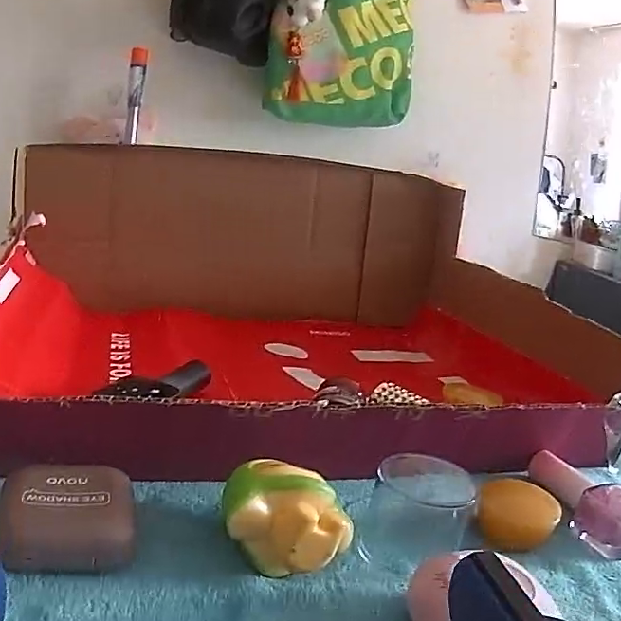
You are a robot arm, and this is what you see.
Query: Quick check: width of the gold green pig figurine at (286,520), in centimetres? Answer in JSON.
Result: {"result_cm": 3.5}
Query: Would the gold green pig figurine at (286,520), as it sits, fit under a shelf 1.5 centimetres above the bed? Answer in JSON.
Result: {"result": false}
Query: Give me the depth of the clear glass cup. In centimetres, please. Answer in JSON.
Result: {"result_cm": 18.6}
